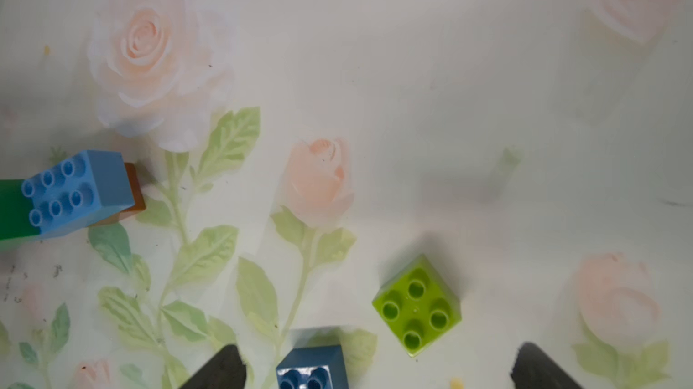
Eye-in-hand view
To line the gripper up with the green brick at <414, 302>, it needs to move 1.7 cm to the right.
To line the gripper up with the light blue brick at <80, 192>, it needs to move 16.6 cm to the left.
The approach-axis offset between the TCP and the green brick at <414, 302> is 5.0 cm.
